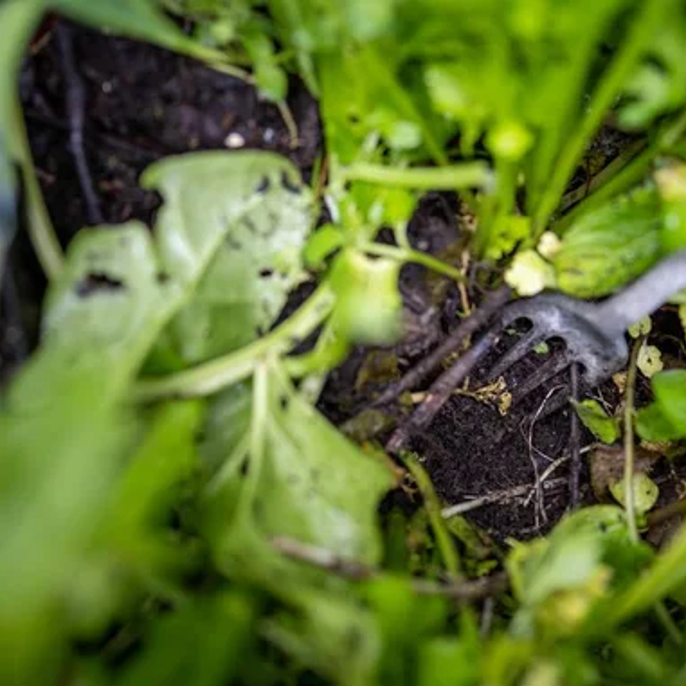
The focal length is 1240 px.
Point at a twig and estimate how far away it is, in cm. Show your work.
Position in the image: (371, 573)
Opposite edges: (272, 546), (506, 589)
Size in pixels = sqrt((506 - 272)**2 + (589 - 546)**2) = 238 px
Physical size ~ 7.9 cm
Depth = focal length * physical size / size in pixels = 1240 * 7.9 / 238 = 41.2 cm
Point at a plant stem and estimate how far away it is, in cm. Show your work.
Position in the image: (631, 440)
Opposite edges: (632, 539), (638, 339)
Size in pixels = sqrt((638 - 632)**2 + (539 - 339)**2) = 200 px
Physical size ~ 8.4 cm
Depth = focal length * physical size / size in pixels = 1240 * 8.4 / 200 = 52.1 cm
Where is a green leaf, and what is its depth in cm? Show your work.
Position in the image: (229, 243)
Opposite edges: (222, 353), (234, 153)
Size in pixels = sqrt((234 - 222)**2 + (353 - 153)**2) = 200 px
Physical size ~ 7.1 cm
Depth = focal length * physical size / size in pixels = 1240 * 7.1 / 200 = 44.0 cm
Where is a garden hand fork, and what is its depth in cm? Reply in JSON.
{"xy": [568, 326], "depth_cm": 52.2}
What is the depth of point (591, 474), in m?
0.553
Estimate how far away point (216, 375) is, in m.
0.431
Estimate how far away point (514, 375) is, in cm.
54.5
